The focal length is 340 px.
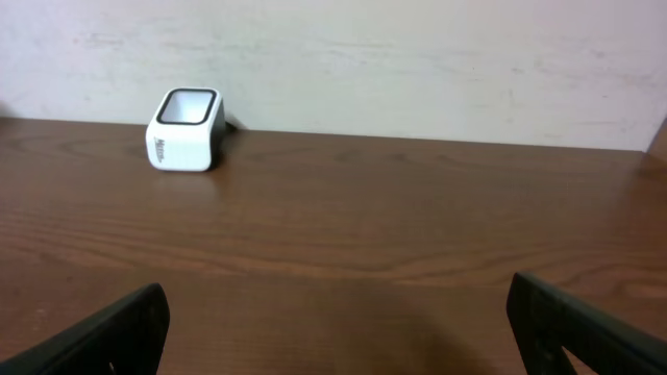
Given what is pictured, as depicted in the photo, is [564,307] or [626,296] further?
[626,296]

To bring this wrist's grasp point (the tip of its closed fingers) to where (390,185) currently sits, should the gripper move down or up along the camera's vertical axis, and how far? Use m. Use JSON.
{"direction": "up", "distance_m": 0.035}

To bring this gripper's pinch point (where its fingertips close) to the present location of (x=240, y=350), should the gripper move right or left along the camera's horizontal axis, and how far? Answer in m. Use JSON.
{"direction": "left", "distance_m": 0.068}

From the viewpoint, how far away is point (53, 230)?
14.14 inches

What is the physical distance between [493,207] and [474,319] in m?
0.19

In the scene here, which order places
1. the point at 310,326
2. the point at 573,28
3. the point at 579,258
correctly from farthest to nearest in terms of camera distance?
the point at 573,28 → the point at 579,258 → the point at 310,326

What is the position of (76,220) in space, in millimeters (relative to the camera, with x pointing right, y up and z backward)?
(-285, -38, -376)

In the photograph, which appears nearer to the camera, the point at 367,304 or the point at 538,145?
the point at 367,304

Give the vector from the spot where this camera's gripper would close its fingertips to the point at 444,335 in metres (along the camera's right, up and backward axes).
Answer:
(0.092, -0.086, -0.176)

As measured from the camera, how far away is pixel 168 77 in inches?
22.58

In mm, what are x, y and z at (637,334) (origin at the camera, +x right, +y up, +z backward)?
(57, -28, -63)

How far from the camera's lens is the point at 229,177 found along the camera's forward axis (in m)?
0.47

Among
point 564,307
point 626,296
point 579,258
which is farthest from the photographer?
point 579,258

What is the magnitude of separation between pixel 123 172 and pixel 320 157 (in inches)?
11.11

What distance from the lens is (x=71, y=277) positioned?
306 mm

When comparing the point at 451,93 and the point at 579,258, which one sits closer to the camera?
the point at 579,258

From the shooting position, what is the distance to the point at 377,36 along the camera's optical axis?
1.739ft

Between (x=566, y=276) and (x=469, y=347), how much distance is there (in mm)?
148

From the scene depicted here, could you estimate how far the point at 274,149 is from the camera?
55.2 centimetres

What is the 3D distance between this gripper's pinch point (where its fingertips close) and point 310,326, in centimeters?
19.6

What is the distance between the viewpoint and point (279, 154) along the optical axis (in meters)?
0.53

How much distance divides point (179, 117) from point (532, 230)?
482 mm

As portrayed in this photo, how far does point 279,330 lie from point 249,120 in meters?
0.42

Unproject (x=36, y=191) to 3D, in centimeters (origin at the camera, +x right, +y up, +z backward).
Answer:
(-36.9, -0.6, -42.1)

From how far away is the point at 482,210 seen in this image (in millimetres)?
425

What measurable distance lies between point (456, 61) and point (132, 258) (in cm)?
52.9

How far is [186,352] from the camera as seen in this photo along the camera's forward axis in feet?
0.82
